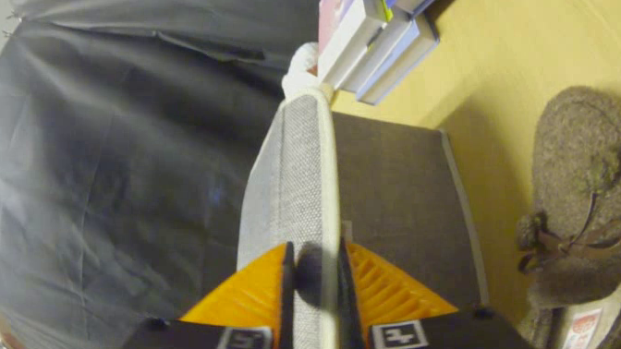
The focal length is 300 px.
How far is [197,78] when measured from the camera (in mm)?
903

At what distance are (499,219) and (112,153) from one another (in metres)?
0.979

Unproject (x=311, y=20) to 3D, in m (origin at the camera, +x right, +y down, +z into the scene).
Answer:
(0.003, -0.513, 0.780)

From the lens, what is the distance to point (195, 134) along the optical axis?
2.876 ft

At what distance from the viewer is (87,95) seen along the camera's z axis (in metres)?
0.798

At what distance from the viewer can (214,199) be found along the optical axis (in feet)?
2.837

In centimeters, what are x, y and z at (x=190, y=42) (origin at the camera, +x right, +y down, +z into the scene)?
(-41.9, -50.4, 89.2)

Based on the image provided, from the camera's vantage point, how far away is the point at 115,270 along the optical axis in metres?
0.756

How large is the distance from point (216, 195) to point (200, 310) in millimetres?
816

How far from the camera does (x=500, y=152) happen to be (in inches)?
8.91

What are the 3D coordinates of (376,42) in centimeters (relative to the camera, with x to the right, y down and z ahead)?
(8.2, -18.4, 33.1)

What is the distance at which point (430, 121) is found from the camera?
0.323 m

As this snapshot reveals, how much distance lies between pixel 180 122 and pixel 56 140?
0.476 metres

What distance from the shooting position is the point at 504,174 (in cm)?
22.0

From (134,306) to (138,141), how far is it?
60.3 cm

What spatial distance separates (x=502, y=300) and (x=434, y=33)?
336 mm

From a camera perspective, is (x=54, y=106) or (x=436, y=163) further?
(x=54, y=106)

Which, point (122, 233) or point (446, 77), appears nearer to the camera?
point (446, 77)

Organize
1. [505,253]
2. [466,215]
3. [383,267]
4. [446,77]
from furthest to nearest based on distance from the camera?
[446,77] > [466,215] > [505,253] > [383,267]

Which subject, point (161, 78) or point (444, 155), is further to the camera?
point (161, 78)

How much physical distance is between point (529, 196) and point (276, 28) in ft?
2.850

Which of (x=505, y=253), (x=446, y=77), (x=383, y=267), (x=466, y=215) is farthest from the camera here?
(x=446, y=77)

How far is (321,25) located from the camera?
1.516 ft
